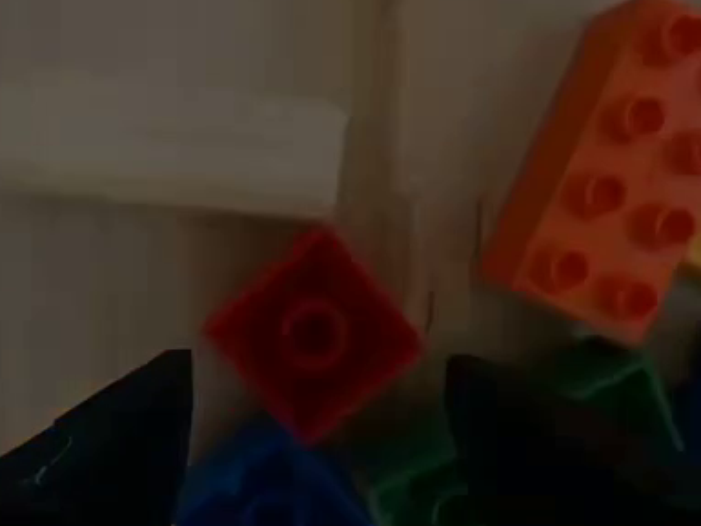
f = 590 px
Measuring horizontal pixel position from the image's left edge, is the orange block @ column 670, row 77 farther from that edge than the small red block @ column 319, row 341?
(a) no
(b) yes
b
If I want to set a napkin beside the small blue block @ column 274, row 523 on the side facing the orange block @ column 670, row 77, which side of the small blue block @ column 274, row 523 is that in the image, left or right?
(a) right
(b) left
a
